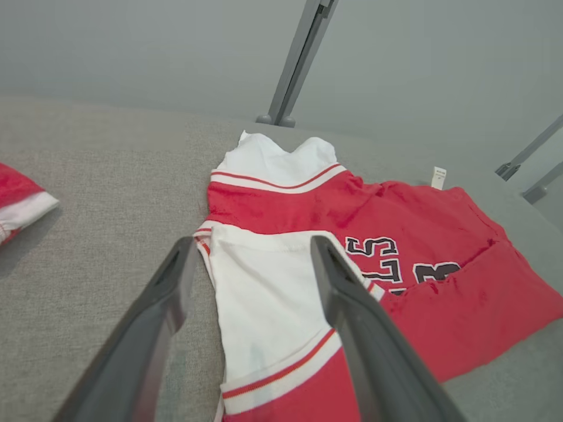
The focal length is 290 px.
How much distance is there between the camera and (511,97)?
94.8 cm

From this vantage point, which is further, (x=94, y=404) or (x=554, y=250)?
(x=554, y=250)

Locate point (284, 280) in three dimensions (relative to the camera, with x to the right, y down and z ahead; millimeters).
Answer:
(2, 55, 223)

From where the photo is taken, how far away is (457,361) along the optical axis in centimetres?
23.8

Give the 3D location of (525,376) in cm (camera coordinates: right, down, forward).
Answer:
(23.6, 16.0, 27.6)

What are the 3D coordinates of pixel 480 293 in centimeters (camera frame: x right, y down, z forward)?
(19.8, 8.3, 29.3)

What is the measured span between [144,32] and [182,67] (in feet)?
0.30

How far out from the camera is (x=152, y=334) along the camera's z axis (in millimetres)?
66

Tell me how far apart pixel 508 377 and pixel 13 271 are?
41.8 cm

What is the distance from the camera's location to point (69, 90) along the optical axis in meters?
0.54

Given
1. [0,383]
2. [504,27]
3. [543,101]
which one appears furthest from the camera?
[543,101]

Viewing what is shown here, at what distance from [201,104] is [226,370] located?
0.61 meters

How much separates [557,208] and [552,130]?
0.35 meters

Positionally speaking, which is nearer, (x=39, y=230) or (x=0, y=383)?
(x=0, y=383)

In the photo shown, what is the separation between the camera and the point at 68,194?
0.23 meters

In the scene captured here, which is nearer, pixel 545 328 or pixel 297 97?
pixel 545 328

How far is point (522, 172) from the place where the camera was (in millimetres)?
1279

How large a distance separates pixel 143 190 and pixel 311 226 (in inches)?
6.33

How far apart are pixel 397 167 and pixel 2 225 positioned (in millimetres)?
479

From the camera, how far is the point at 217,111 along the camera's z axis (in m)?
0.68

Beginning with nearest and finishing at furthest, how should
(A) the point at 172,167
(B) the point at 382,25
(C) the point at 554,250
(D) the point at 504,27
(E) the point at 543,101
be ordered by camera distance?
1. (A) the point at 172,167
2. (C) the point at 554,250
3. (B) the point at 382,25
4. (D) the point at 504,27
5. (E) the point at 543,101

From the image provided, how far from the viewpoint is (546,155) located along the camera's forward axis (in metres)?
1.22

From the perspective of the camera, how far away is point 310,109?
774 mm
